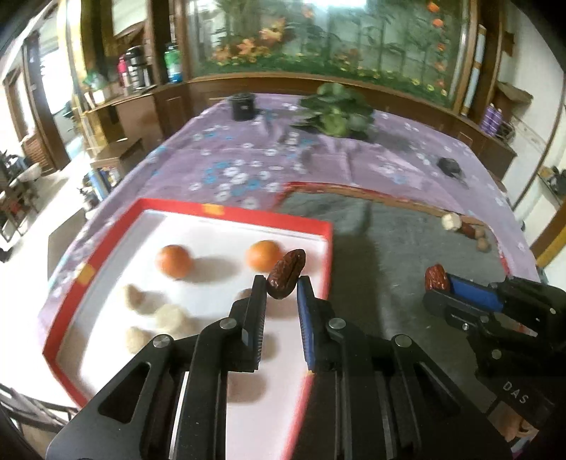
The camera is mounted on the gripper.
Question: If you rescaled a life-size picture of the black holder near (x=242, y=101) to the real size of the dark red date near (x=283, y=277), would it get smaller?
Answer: yes

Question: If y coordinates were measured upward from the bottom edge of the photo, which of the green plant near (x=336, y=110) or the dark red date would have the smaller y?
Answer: the dark red date

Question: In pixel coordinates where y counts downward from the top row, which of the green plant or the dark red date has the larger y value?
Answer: the dark red date

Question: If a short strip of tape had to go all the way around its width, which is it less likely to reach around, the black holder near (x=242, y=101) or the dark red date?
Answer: the black holder

